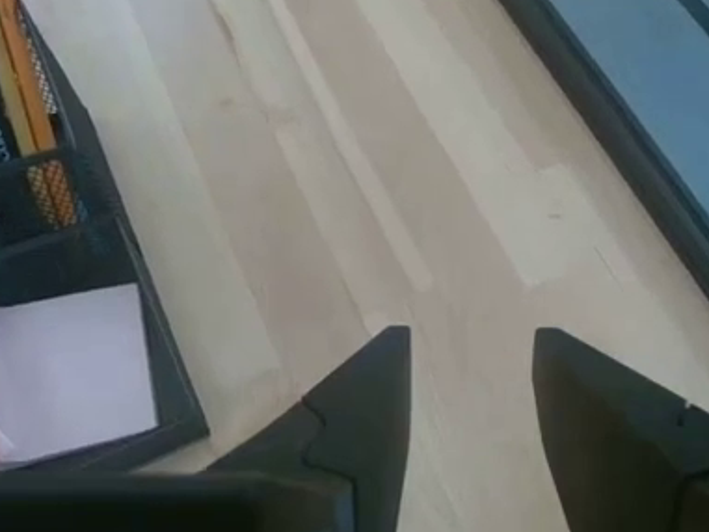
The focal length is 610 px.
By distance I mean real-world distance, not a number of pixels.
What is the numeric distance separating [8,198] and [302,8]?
226mm

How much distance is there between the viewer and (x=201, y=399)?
295mm

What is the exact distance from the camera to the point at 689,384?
0.998 feet

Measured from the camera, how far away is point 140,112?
36.1 cm

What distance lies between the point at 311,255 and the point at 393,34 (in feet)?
0.547

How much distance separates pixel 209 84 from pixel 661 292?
0.289 m

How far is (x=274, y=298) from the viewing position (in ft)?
1.040

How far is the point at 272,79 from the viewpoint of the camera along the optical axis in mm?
375

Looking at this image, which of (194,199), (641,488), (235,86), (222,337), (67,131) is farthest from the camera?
(235,86)

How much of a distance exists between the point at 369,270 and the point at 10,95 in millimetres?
177

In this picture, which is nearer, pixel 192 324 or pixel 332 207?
pixel 192 324

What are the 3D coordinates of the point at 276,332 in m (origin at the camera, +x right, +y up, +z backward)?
(-0.038, -0.033, -0.310)

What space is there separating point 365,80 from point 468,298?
15.3 cm

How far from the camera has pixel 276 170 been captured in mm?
349

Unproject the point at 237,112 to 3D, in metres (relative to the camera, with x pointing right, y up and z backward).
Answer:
(-0.067, 0.090, -0.364)

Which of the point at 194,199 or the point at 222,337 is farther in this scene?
the point at 194,199

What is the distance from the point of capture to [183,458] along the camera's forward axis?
28.3 cm

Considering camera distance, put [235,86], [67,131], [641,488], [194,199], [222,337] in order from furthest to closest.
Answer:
[235,86] > [194,199] > [222,337] > [67,131] > [641,488]

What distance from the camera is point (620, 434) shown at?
2.65 inches

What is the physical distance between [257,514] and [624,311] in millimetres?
320

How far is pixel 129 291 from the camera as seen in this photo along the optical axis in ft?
1.000

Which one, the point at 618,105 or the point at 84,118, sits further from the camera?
the point at 618,105

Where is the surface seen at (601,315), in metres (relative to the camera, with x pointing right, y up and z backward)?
(0.134, -0.027, -0.319)
